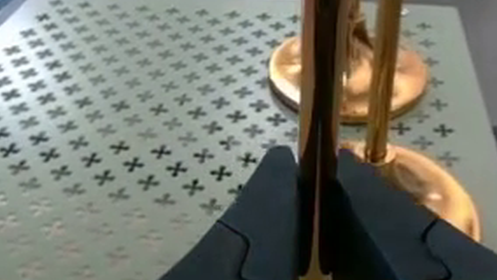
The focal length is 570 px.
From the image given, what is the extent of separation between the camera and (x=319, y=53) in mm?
84

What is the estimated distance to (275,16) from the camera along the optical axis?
29.0 cm

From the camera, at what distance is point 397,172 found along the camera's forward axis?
7.20 inches

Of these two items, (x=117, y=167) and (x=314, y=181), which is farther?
(x=117, y=167)

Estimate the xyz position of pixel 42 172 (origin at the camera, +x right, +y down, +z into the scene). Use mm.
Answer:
(-73, 11, 207)

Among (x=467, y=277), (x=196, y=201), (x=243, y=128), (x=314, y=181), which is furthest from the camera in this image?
(x=243, y=128)

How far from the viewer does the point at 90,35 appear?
0.276m

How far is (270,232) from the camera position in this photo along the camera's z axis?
0.240 ft

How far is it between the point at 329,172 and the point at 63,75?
18.8cm

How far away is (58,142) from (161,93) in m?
0.047

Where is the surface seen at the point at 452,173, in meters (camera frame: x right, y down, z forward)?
(0.072, 0.012, 0.202)

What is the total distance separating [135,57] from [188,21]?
39 mm

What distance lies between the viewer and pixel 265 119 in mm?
228

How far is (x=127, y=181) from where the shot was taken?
204 millimetres

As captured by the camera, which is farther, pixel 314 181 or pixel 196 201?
pixel 196 201

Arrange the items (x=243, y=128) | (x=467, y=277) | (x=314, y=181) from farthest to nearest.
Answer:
(x=243, y=128) > (x=314, y=181) > (x=467, y=277)

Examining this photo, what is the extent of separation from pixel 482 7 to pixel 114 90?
243.2cm

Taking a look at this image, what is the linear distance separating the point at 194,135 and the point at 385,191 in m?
0.142

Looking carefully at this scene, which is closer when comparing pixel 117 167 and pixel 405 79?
pixel 117 167

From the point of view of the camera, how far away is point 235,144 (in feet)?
0.718

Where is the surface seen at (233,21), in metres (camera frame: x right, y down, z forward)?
(-0.007, -0.060, 0.285)

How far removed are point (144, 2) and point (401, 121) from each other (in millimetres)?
155

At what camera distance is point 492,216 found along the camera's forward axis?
0.187 m
